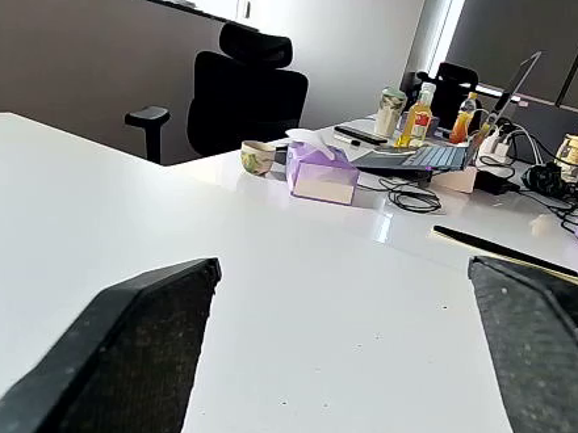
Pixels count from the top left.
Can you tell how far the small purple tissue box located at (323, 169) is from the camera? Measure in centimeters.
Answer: 58.8 cm
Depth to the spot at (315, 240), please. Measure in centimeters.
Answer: 47.3 cm
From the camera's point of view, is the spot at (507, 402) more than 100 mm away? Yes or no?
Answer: no
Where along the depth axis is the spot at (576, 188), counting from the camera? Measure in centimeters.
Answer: 97.7 cm
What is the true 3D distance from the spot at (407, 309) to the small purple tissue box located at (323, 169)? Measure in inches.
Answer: 10.9 in
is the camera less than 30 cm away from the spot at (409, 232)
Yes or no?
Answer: no
